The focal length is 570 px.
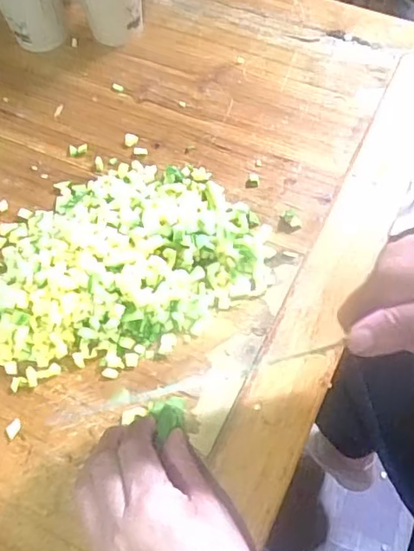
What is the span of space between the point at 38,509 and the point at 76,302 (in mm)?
136

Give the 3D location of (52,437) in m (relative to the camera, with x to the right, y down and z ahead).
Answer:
(-0.105, 0.110, 0.392)

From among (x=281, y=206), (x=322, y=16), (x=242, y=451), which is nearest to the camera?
(x=242, y=451)

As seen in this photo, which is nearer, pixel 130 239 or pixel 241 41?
pixel 130 239

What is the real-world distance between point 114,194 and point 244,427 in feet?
0.656

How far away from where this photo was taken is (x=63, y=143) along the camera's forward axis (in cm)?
51.6

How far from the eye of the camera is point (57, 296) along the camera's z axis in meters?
0.399

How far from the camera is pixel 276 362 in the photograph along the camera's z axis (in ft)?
1.326

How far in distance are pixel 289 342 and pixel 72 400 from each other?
15.9cm

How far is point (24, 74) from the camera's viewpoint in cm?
55.7

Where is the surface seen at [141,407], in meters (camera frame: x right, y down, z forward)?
(-0.045, 0.091, 0.396)

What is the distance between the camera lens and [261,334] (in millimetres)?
418

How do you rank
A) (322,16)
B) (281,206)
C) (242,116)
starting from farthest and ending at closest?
(322,16), (242,116), (281,206)

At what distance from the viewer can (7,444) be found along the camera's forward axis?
1.288 feet

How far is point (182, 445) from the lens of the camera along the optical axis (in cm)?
36.1

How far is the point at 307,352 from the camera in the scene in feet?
1.325

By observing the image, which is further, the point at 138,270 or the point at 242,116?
the point at 242,116

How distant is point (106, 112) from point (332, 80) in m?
0.217

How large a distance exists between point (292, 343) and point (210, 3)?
1.276ft

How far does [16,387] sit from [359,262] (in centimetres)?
27.3

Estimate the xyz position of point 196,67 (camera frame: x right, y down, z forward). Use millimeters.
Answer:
(-11, -205, 552)

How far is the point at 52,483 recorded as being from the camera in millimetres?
379

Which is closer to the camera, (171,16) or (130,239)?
(130,239)
